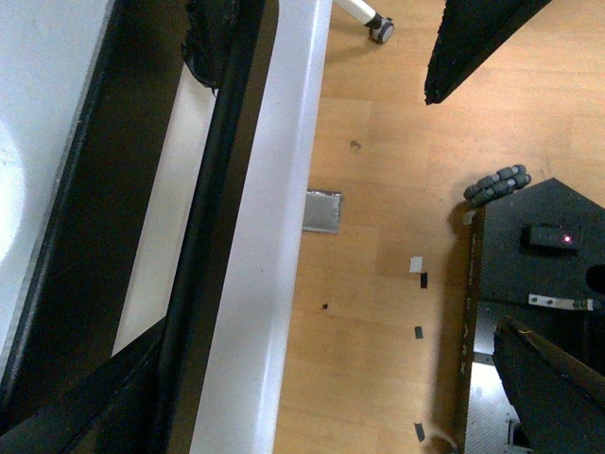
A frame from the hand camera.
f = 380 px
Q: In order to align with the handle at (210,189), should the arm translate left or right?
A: The answer is left.
